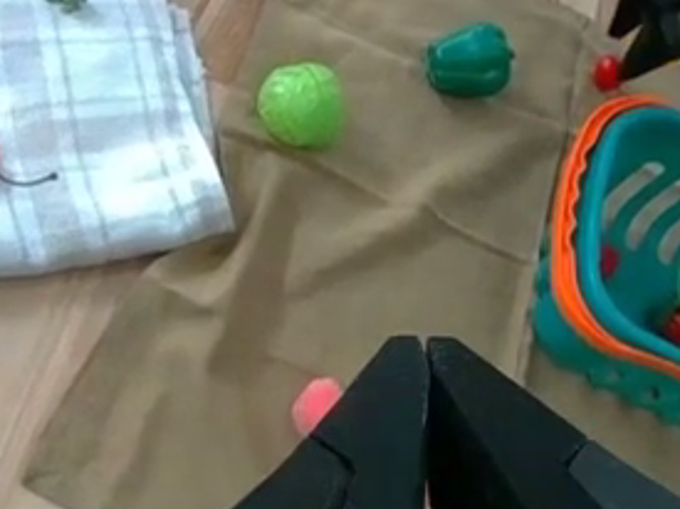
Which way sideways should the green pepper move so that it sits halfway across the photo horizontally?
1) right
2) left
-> 2) left
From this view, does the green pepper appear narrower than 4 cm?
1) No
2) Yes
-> 1) No
